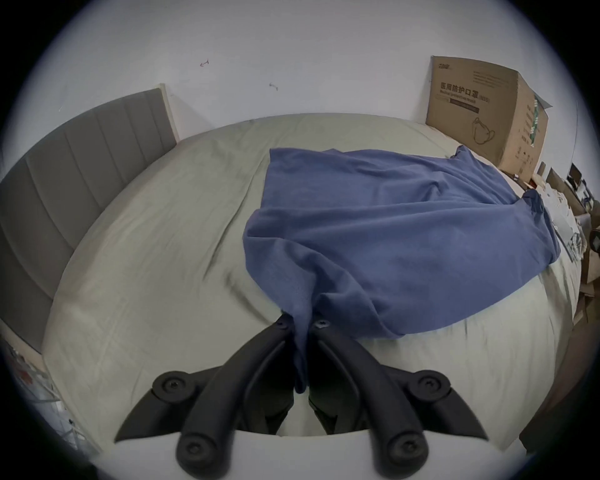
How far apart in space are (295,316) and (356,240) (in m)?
0.094

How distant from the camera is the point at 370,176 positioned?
243 mm

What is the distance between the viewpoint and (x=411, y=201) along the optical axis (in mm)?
197

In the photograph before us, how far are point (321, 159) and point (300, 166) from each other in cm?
3.5

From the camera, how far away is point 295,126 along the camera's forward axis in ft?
1.722

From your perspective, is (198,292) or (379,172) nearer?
(198,292)

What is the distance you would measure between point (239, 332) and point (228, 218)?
5.41 inches

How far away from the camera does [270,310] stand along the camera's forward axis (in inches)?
5.05

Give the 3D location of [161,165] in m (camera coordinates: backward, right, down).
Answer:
(-0.452, -0.474, -0.258)

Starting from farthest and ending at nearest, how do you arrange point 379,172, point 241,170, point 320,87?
point 320,87 > point 241,170 > point 379,172

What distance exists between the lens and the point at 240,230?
7.45 inches

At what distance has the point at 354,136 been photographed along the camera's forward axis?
41.3 cm

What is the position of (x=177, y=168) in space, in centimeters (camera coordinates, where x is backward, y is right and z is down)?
(-37.9, -32.8, -19.4)

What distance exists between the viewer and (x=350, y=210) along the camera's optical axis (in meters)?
0.184

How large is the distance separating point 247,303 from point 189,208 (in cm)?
18.9

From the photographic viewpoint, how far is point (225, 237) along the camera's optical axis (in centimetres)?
18.4

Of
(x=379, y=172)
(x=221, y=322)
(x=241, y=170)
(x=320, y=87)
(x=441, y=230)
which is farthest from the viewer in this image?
(x=320, y=87)

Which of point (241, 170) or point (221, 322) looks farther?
point (241, 170)

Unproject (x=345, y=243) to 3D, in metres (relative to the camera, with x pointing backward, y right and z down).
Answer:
(-0.158, 0.041, 0.003)

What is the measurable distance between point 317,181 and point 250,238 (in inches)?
5.11

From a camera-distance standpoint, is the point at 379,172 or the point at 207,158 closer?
the point at 379,172

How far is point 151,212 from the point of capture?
244 mm

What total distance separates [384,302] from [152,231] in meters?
0.306
